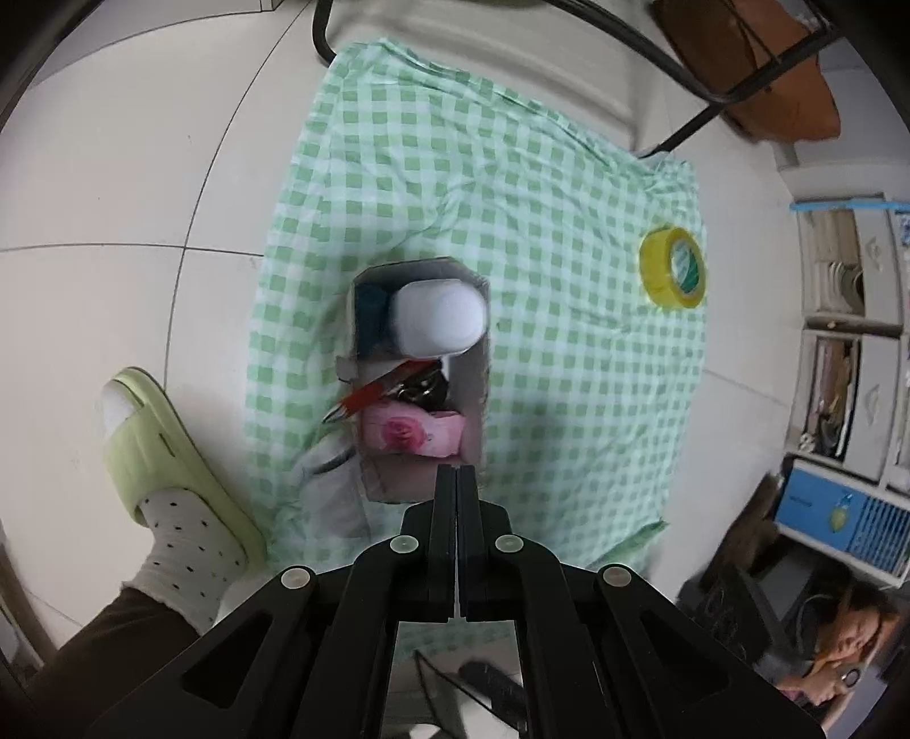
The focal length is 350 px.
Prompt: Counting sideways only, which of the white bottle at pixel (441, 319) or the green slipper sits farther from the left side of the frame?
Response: The white bottle.

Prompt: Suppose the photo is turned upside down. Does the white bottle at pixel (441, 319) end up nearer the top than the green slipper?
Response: No.

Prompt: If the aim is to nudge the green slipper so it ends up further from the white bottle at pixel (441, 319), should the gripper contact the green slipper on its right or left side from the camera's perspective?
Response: Right.

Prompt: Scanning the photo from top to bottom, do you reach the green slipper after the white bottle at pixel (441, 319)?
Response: Yes.

